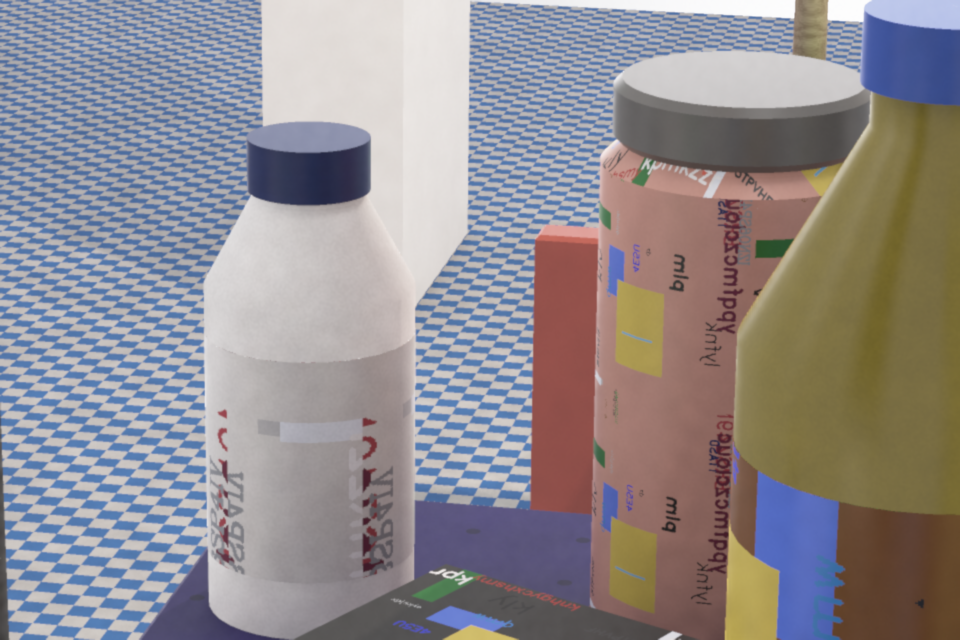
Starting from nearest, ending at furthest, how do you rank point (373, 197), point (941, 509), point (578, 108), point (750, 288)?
point (941, 509) < point (750, 288) < point (373, 197) < point (578, 108)

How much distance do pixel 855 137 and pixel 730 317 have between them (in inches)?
1.96

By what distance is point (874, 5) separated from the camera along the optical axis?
0.538m

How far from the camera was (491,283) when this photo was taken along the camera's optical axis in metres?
3.735

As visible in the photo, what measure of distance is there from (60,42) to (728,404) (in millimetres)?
4311

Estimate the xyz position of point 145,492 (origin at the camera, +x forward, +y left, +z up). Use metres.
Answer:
(3.061, 0.329, -0.169)

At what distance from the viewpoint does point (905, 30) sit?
52.4 cm

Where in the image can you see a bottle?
[308,390]

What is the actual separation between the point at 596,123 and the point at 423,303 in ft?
2.940

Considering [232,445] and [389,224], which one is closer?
[232,445]

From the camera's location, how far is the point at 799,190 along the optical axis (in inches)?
27.50

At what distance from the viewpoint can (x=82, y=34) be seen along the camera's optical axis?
499.3 centimetres

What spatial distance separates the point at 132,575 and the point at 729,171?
2.210 m

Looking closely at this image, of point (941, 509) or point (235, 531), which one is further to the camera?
point (235, 531)

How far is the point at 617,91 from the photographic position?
715 mm

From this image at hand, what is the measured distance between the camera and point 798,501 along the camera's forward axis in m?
0.537

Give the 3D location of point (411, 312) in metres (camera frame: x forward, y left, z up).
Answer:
(0.758, 0.017, 0.002)

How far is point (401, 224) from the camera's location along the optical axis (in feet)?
11.579
